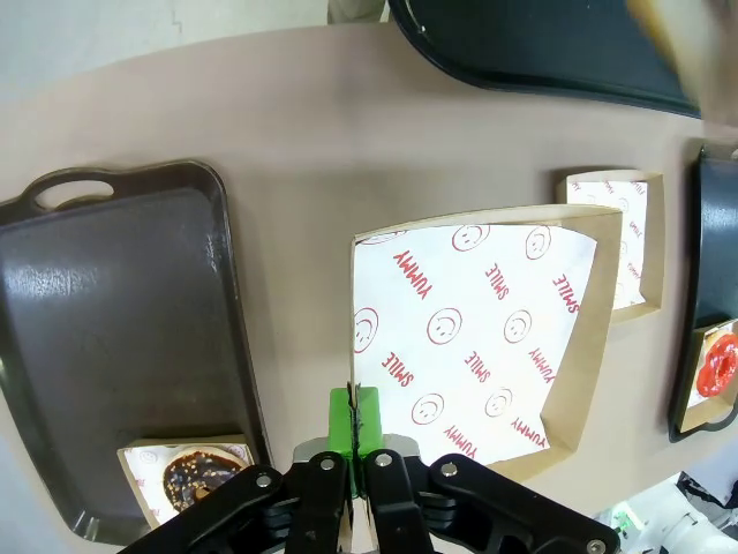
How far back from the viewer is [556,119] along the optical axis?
33.7cm

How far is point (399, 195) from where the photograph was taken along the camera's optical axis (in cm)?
33.6

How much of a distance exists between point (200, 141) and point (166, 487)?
0.313 m

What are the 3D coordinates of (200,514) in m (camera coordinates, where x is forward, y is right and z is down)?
(0.079, -0.038, 0.053)

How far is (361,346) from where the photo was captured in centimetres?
15.3

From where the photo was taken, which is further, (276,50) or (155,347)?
(155,347)

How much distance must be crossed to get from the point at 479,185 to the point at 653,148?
21.7 centimetres

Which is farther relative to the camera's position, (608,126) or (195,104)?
(608,126)

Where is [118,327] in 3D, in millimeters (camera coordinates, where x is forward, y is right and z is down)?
(326, -223, 40)

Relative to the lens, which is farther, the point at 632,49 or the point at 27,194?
the point at 632,49

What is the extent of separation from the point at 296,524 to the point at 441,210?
299 mm

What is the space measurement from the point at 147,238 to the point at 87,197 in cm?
7.0

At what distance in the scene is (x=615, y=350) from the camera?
40.1cm

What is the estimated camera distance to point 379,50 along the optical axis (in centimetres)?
30.8

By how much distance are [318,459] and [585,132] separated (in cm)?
37.8

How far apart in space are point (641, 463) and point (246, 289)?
21.89 inches

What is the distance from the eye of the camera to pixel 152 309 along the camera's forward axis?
32.6 centimetres

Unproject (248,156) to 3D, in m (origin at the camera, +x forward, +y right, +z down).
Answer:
(0.314, -0.095, -0.100)

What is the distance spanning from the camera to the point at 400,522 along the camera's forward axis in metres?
0.076

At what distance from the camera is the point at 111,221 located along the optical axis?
30.6 cm

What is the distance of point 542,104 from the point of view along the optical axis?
333 millimetres
